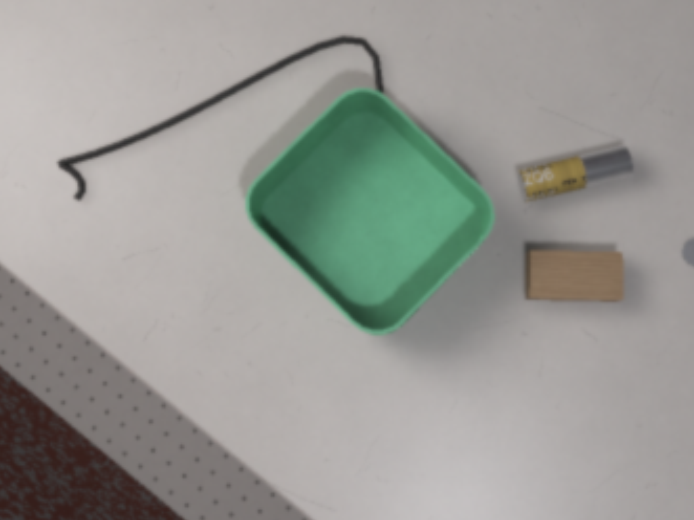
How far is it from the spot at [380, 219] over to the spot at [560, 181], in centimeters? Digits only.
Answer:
11.6
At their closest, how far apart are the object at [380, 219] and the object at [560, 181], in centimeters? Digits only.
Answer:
2.7
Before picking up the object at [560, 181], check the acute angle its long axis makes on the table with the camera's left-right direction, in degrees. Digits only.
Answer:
13
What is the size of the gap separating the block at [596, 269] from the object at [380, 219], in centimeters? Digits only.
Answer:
2.9
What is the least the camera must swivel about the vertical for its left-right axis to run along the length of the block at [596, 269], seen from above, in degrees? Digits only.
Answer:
2
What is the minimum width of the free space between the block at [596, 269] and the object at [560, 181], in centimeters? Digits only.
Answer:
3.2
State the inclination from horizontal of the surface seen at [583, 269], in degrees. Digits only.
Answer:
0
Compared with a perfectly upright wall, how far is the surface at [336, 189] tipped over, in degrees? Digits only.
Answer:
90
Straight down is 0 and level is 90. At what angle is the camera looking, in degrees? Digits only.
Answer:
6
